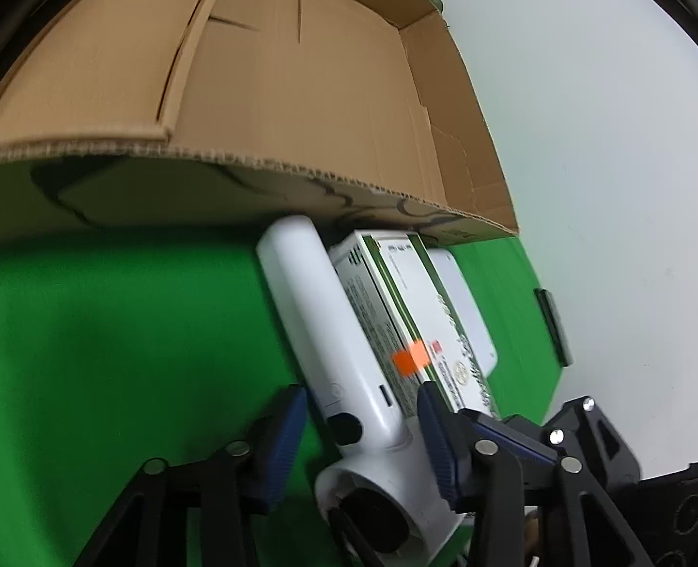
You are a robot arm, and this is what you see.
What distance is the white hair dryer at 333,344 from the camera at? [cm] roughly 12 cm
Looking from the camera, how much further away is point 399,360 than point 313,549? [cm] roughly 5 cm
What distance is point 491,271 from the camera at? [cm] roughly 35 cm
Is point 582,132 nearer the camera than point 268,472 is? no
